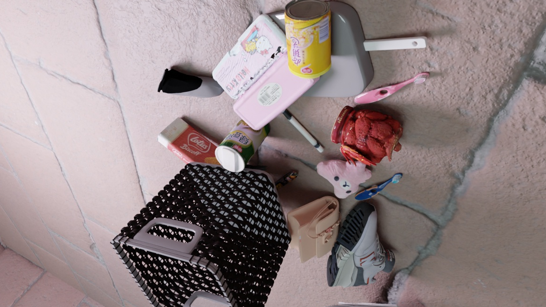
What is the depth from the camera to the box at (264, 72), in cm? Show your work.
Edges: (221, 87), (283, 32)
Real size across the line of sight ~ 15.1 cm
Size in the image = sqrt((283 - 221)**2 + (87 - 32)**2) = 83 px
Focal length ~ 430 px
Depth = focal length * real size / size in the image = 430 * 15.1 / 83 = 78.2 cm
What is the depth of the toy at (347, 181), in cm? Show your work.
Edges: (317, 172), (371, 172)
Real size across the line of sight ~ 10.8 cm
Size in the image = 371 - 317 = 54 px
Depth = focal length * real size / size in the image = 430 * 10.8 / 54 = 86.0 cm
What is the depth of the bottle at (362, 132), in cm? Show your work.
Edges: (330, 135), (401, 135)
Real size across the line of sight ~ 12.1 cm
Size in the image = 401 - 330 = 71 px
Depth = focal length * real size / size in the image = 430 * 12.1 / 71 = 73.3 cm
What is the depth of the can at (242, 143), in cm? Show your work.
Edges: (268, 123), (233, 172)
Real size across the line of sight ~ 12.2 cm
Size in the image = sqrt((268 - 233)**2 + (172 - 123)**2) = 60 px
Depth = focal length * real size / size in the image = 430 * 12.2 / 60 = 87.4 cm
